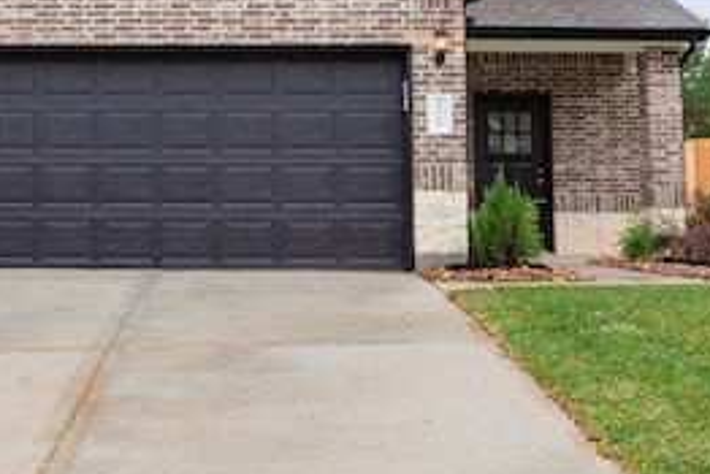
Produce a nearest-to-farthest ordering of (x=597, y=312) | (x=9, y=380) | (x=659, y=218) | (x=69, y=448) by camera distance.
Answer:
(x=69, y=448) < (x=9, y=380) < (x=597, y=312) < (x=659, y=218)

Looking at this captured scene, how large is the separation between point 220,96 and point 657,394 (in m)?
6.50

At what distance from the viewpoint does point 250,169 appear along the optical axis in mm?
11867

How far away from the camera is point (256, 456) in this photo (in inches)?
224

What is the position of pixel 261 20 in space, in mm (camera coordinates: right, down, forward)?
(-986, -2302, 11694)

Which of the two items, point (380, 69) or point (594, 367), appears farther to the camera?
point (380, 69)

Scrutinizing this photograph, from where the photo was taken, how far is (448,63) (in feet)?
39.0

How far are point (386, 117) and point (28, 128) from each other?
3848mm

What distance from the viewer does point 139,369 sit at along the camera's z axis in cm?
736

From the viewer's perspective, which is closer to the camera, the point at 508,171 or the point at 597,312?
the point at 597,312

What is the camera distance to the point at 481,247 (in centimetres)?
1185

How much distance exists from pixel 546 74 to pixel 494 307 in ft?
22.6

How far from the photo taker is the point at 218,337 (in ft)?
27.5

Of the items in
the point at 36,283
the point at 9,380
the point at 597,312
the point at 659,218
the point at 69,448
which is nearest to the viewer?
the point at 69,448

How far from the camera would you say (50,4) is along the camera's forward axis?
37.6 ft

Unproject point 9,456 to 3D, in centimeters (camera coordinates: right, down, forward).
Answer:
(-174, 111, 561)

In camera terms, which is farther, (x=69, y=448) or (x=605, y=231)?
(x=605, y=231)

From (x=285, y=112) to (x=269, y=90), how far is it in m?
0.29

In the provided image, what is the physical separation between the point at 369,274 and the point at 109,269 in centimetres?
272

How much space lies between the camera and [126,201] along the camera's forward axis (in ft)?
38.6

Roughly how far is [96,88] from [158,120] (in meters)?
0.77

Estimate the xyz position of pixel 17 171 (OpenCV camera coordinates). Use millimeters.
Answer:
(-3603, -678, 11615)

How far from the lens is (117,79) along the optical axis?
1178cm
